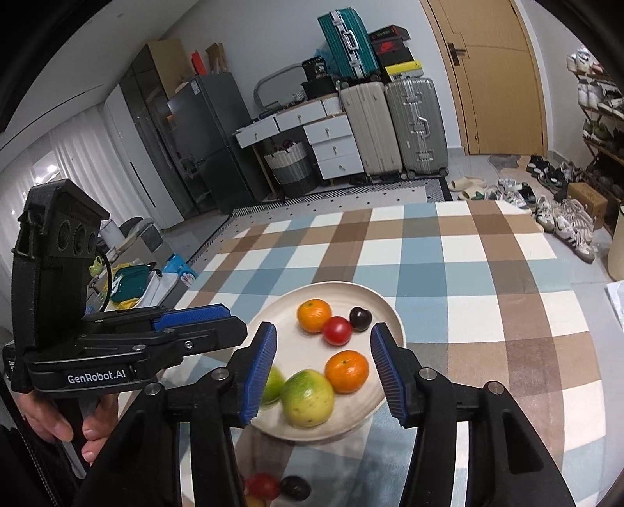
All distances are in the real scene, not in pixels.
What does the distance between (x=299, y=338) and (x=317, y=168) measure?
1.898 meters

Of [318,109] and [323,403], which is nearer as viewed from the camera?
[323,403]

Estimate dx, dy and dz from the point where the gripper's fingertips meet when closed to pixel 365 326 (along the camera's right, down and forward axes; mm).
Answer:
(45, 25, 126)

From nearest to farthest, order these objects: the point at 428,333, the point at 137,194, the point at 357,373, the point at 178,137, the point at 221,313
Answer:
the point at 221,313, the point at 357,373, the point at 428,333, the point at 178,137, the point at 137,194

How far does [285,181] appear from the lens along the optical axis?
6.262 ft

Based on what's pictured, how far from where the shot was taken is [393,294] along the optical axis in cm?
29.5

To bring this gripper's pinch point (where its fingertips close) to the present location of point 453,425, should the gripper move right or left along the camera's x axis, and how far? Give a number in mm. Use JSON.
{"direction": "right", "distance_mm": 37}

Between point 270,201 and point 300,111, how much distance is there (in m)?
0.882

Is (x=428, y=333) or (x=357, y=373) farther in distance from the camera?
(x=428, y=333)

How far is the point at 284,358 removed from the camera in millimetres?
268

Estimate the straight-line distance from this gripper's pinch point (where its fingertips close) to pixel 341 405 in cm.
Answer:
12.0

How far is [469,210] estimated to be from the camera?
14.83 inches

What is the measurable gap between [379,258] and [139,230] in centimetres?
174.6

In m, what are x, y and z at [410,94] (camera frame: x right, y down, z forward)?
(0.552, -1.124, 1.158)

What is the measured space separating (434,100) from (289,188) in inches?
53.18

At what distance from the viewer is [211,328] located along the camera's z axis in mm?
128

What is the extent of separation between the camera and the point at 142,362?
81 mm

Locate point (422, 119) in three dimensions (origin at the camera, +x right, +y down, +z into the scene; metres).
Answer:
(0.647, -0.987, 1.248)

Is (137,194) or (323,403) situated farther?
(137,194)

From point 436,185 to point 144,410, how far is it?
168.5 centimetres

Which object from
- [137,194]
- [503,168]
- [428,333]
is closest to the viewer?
[428,333]

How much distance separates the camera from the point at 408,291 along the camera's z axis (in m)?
0.290

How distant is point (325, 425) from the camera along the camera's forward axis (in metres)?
0.186

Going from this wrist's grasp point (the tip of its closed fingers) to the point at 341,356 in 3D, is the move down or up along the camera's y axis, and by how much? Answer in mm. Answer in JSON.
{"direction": "down", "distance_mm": 43}

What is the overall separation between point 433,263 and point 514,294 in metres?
0.125

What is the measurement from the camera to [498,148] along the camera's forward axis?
1.509m

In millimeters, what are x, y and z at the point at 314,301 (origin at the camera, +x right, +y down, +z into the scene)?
(-11, 36, 278)
